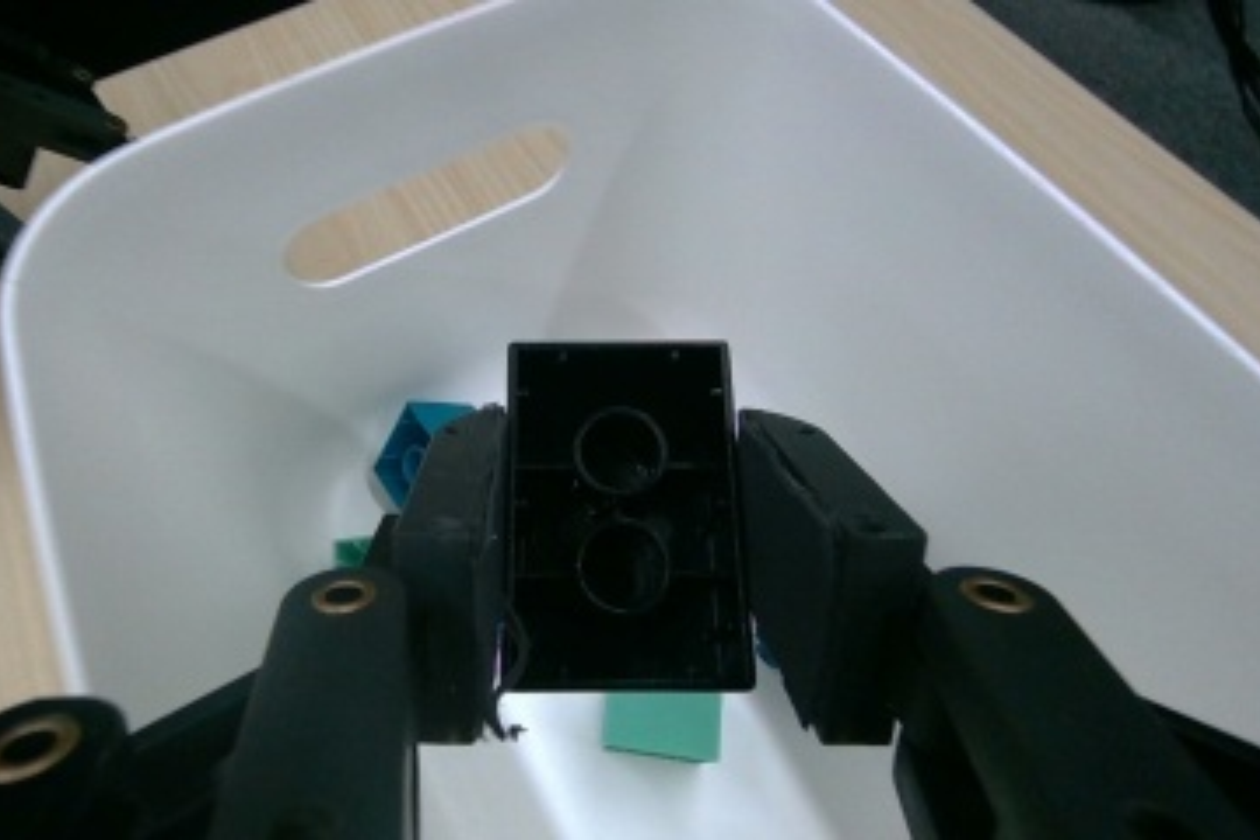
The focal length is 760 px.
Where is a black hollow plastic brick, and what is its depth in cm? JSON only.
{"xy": [621, 516], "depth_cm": 9.9}
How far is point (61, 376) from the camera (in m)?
0.142
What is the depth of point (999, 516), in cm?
19.2
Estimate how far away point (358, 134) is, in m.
0.175
